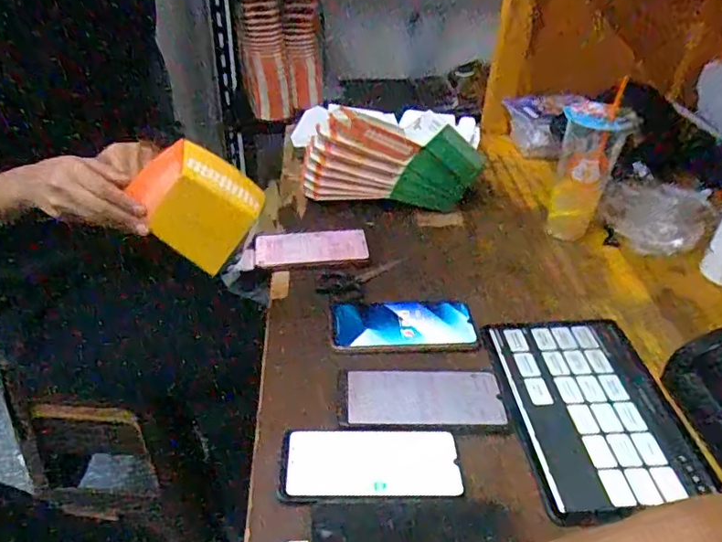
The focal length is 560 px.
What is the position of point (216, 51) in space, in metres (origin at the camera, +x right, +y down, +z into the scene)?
(-0.384, -0.577, 1.515)

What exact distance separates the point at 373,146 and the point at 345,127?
49mm

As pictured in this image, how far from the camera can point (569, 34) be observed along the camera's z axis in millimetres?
1013

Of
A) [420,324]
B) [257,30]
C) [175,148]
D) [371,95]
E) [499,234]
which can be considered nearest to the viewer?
[175,148]

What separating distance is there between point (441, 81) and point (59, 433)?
1554 mm

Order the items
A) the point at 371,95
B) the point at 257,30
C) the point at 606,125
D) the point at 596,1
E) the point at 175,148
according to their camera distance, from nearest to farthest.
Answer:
the point at 175,148 → the point at 606,125 → the point at 596,1 → the point at 257,30 → the point at 371,95

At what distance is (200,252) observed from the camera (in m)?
0.615

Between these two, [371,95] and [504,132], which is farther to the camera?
[371,95]

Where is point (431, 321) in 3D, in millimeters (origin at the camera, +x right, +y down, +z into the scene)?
(82, 59, 658)

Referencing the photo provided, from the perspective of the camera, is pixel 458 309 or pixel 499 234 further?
pixel 499 234

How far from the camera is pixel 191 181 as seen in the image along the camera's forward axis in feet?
1.846

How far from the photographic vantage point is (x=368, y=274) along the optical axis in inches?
29.42

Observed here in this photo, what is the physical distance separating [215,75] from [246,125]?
0.163 meters

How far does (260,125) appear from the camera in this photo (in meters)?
1.645

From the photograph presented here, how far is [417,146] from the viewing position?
830 mm

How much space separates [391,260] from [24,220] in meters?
0.437

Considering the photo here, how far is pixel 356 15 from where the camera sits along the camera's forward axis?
1571 mm

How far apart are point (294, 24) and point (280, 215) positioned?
2.757 ft

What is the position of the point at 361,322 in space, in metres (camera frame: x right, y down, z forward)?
(0.000, 0.060, 0.655)

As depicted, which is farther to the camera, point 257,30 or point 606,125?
point 257,30

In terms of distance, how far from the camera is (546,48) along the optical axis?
1.019m

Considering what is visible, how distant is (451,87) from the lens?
176.7cm

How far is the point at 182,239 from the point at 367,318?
0.227 meters
